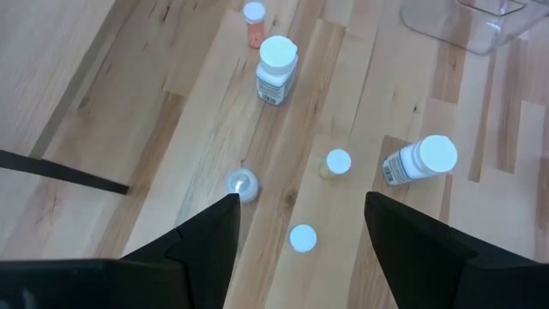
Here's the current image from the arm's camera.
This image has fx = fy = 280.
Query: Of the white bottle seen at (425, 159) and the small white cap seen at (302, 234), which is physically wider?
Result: The white bottle
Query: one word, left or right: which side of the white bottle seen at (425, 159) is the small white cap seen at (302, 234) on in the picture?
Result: Left
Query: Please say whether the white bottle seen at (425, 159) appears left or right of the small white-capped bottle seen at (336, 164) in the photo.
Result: Right
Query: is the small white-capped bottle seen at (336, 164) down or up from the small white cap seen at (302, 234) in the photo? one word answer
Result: Up
